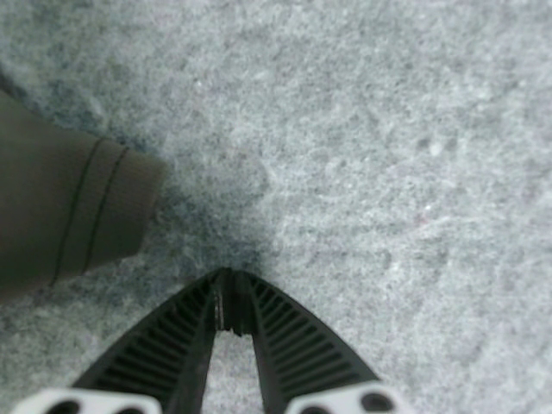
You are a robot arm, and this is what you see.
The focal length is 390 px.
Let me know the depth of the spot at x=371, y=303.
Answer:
About 127 millimeters.
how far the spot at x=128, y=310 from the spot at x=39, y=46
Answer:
About 93 millimeters.
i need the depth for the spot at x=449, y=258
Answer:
About 124 millimeters.
